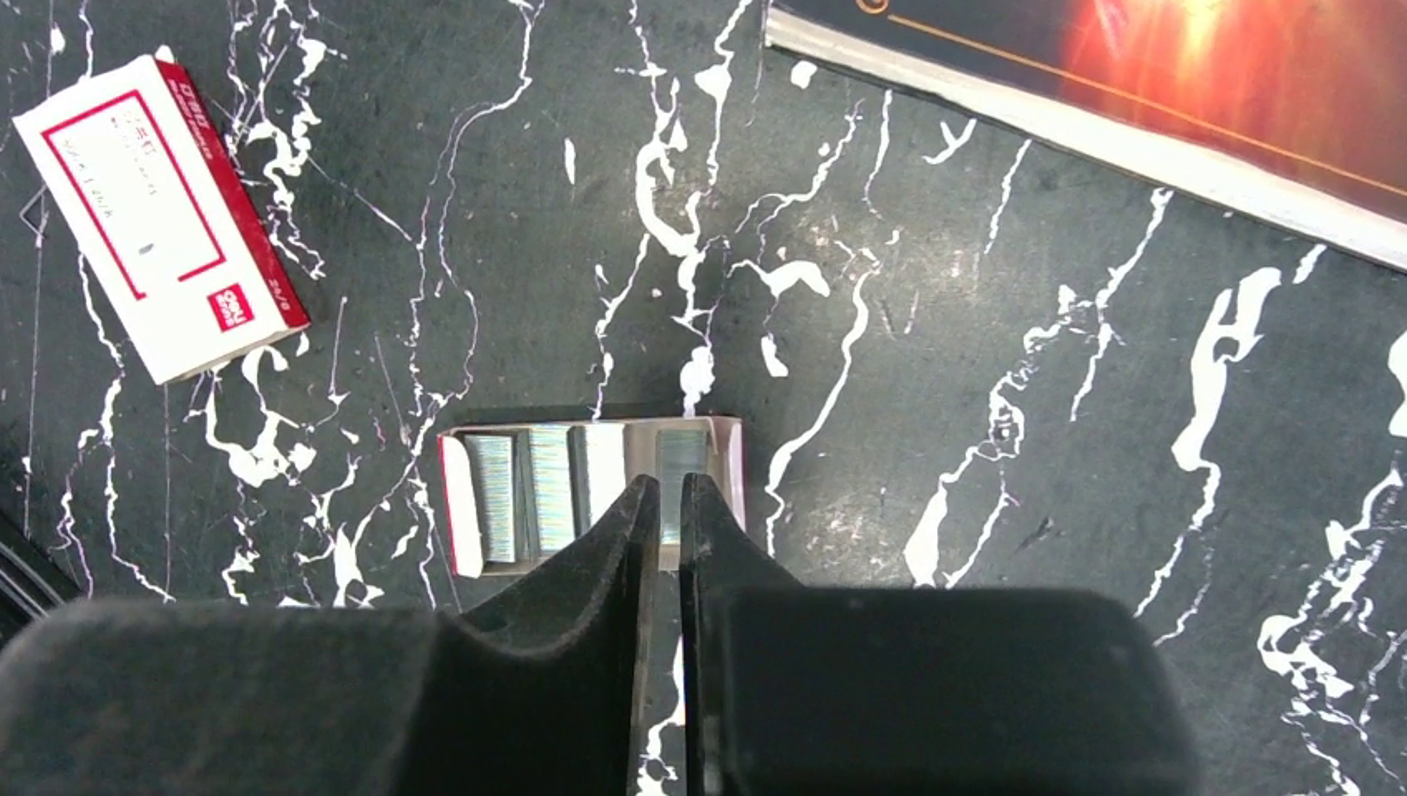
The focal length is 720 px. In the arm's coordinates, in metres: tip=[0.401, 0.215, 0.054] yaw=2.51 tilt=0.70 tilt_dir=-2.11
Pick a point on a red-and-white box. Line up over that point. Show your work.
Red-and-white box: at (120, 136)
Going straight down, the gripper lands at: (683, 449)
Error right in the picture ≈ -0.131 m
Error up in the picture ≈ 0.078 m
Picture right, in the arm's axes = (cos(yaw), sin(yaw)) = (cos(2.51), sin(2.51)) = (-0.807, 0.590)
Picture up, in the arm's axes = (-sin(yaw), cos(yaw)) = (-0.590, -0.807)
Move = error right * picture right + error up * picture up = -0.131 * (-0.807, 0.590) + 0.078 * (-0.590, -0.807) = (0.060, -0.140) m
Goal = tip + move = (0.401, 0.215) + (0.060, -0.140) = (0.461, 0.075) m
Distance to move = sqrt(0.060^2 + (-0.140)^2) = 0.152 m
Already lined up (within 0.02 m)? 0.152 >= 0.02, so no
